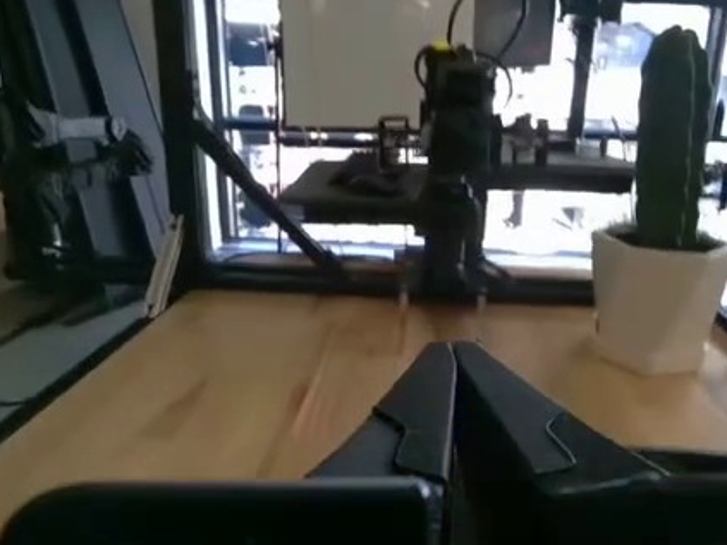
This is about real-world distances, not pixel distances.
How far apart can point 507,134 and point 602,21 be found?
95.5 cm

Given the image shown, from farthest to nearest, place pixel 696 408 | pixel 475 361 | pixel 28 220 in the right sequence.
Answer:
1. pixel 28 220
2. pixel 696 408
3. pixel 475 361

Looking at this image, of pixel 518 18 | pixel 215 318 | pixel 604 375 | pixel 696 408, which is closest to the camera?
pixel 696 408

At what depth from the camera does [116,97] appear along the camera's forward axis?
9.448 ft

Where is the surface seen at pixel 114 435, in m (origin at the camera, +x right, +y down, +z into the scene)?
(-0.208, 0.137, 0.484)

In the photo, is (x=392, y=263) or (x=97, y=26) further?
(x=97, y=26)

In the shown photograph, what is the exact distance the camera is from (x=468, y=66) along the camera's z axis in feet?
1.95

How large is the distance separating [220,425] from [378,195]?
75.3 cm

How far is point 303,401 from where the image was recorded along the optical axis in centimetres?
53.6

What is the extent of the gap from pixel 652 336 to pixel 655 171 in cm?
17.3

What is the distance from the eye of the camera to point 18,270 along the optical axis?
0.86m

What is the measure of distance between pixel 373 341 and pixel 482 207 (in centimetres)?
25.0

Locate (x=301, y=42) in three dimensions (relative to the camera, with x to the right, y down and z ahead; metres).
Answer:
(-0.361, -1.365, 3.332)

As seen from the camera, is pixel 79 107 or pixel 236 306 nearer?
pixel 236 306

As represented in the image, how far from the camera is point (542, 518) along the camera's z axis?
57mm

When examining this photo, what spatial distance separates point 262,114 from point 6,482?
11.352ft

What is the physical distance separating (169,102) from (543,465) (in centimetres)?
77.6

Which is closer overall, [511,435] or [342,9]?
[511,435]

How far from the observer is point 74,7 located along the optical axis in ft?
8.65

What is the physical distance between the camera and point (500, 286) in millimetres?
787

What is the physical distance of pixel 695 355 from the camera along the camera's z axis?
58.1 cm

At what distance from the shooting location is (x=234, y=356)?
24.62 inches

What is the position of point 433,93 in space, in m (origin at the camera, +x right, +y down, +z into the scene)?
(0.079, -0.199, 0.618)
